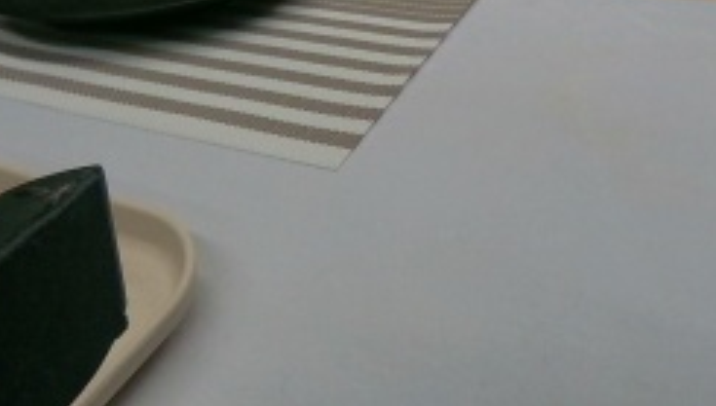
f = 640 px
Compute the depth of the point at (439,135) in camera coordinates.
A) 18.2cm
B) 26.1cm
B
Compute the depth of the point at (229,235) in camera coordinates.
A) 12.6cm
B) 22.0cm
C) 7.2cm
B
Compute the depth of the point at (194,100) in camera coordinates.
A) 53.4cm
B) 29.6cm
B
Compute the depth of the point at (384,369) in camera coordinates.
A) 34.9cm
B) 17.0cm
C) 146.7cm
D) 71.6cm
B
